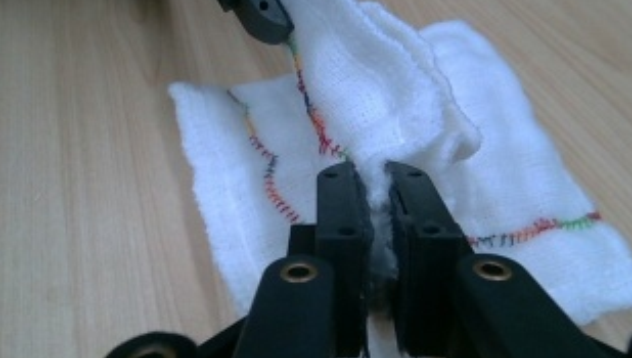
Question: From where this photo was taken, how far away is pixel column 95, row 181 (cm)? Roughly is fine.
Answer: 18 cm

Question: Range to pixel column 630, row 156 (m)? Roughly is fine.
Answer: 0.20 m

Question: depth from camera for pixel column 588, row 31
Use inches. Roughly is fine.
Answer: 10 in

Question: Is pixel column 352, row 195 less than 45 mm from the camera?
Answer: no

